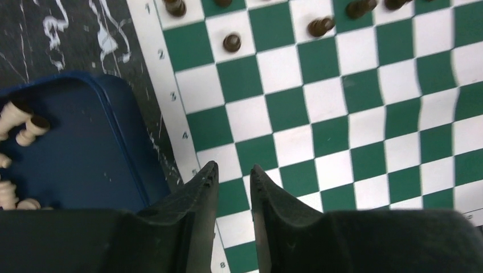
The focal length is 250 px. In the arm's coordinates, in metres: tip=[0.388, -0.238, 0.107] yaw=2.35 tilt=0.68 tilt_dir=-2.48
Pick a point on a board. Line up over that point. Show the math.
Board: pixel (346, 108)
Where the gripper would land: (225, 139)
Gap right in the image ≈ 0.115 m
Gap up in the image ≈ 0.030 m
Image right, in the arm's axes = (cos(yaw), sin(yaw)) = (cos(2.35), sin(2.35)) = (-0.703, 0.711)
Image up, in the arm's axes = (-sin(yaw), cos(yaw)) = (-0.711, -0.703)
Move = gap right · image right + gap up · image up = 0.115 · (-0.703, 0.711) + 0.030 · (-0.711, -0.703) = (-0.102, 0.061) m
New position = tip + move = (0.388, -0.238) + (-0.102, 0.061) = (0.286, -0.177) m
Distance to move = √((-0.102)² + 0.061²) = 0.119 m
Lined up to begin with (within 0.02 m)? 0.119 ≥ 0.02, so no
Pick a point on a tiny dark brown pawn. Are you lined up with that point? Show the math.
Tiny dark brown pawn: pixel (232, 42)
Where the gripper would land: (225, 139)
Gap right in the image ≈ 0.004 m
Gap up in the image ≈ 0.086 m
Image right, in the arm's axes = (cos(yaw), sin(yaw)) = (cos(2.35), sin(2.35)) = (-0.703, 0.711)
Image up, in the arm's axes = (-sin(yaw), cos(yaw)) = (-0.711, -0.703)
Move = gap right · image right + gap up · image up = 0.004 · (-0.703, 0.711) + 0.086 · (-0.711, -0.703) = (-0.064, -0.058) m
New position = tip + move = (0.388, -0.238) + (-0.064, -0.058) = (0.324, -0.296) m
Distance to move = √((-0.064)² + (-0.058)²) = 0.086 m
Lined up (within 0.02 m)? 0.086 ≥ 0.02, so no
